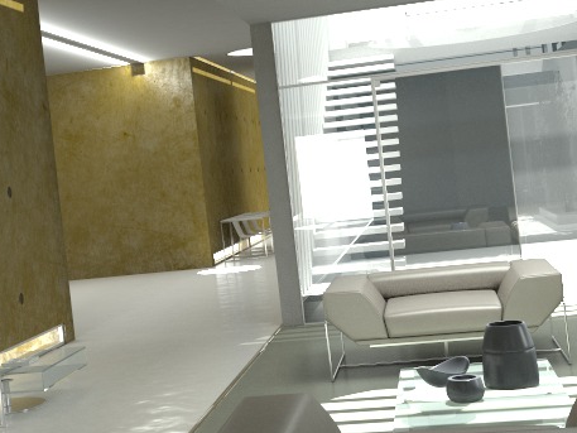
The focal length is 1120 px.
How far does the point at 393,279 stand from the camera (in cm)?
789

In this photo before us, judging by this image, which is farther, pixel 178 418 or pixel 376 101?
pixel 376 101

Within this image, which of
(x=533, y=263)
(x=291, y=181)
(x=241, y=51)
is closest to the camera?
(x=533, y=263)

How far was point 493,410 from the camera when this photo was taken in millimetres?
5164

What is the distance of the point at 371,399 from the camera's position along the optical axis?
6.61 m

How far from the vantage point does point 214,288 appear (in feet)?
46.1

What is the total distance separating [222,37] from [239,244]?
18.5 feet

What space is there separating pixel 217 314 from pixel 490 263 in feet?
13.3

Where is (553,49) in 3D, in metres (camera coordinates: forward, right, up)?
(9.64, 2.23, 1.41)

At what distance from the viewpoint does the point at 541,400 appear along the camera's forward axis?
528 centimetres

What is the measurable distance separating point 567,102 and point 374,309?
340 centimetres

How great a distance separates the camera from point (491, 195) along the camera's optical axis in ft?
31.9

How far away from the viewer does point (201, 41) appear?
15534 mm

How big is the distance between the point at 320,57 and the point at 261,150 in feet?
46.2

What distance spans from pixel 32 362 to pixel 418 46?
14.7 feet

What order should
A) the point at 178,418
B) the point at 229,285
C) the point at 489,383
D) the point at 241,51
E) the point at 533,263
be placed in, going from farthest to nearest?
the point at 241,51 > the point at 229,285 > the point at 533,263 > the point at 178,418 > the point at 489,383

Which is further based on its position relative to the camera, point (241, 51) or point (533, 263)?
point (241, 51)

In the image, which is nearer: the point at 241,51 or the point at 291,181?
the point at 291,181

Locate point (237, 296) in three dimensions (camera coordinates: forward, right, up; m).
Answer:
(12.90, -0.59, -0.91)

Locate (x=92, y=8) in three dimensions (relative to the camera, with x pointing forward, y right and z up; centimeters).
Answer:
(1162, -206, 220)

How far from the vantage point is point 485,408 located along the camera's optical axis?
523 centimetres

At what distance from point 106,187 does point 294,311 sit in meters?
8.15

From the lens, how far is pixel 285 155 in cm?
995
